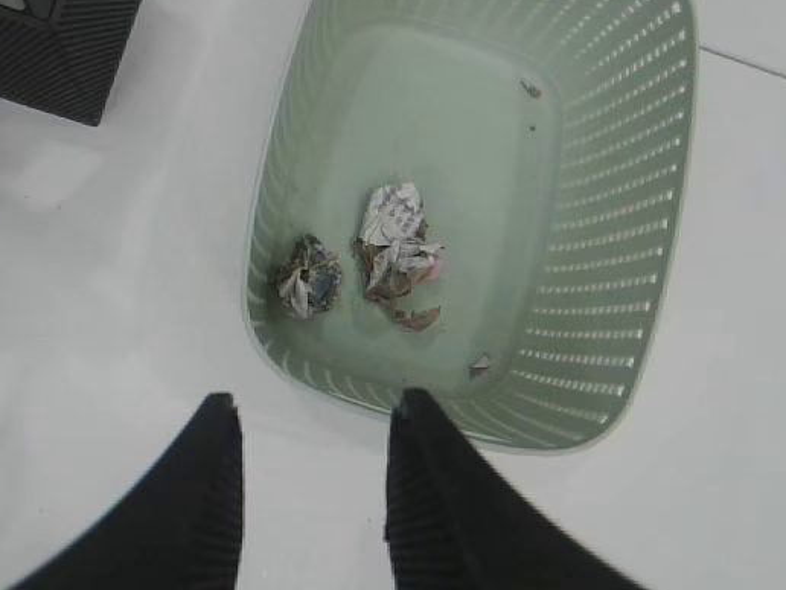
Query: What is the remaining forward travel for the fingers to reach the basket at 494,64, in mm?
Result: roughly 289 mm
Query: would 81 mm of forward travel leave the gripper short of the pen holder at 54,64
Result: yep
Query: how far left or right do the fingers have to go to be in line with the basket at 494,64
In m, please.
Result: 0.099 m right
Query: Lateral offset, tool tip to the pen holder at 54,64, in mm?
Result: 94 mm left
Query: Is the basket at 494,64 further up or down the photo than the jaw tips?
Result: up
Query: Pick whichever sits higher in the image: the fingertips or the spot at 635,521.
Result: the fingertips
